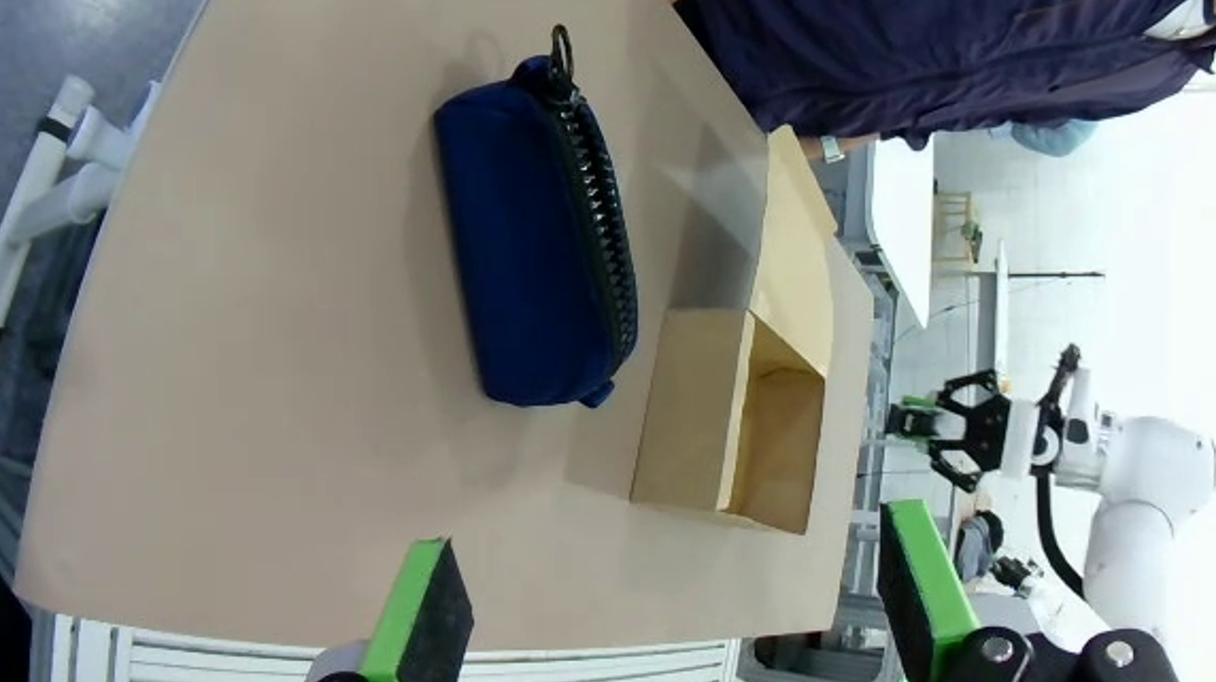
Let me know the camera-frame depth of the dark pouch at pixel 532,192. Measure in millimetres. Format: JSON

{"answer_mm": 451}

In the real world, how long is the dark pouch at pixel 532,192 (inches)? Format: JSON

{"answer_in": 8.0}

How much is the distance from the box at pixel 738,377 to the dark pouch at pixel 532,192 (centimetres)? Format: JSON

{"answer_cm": 28.3}

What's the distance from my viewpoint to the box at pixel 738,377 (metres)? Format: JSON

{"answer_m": 0.660}

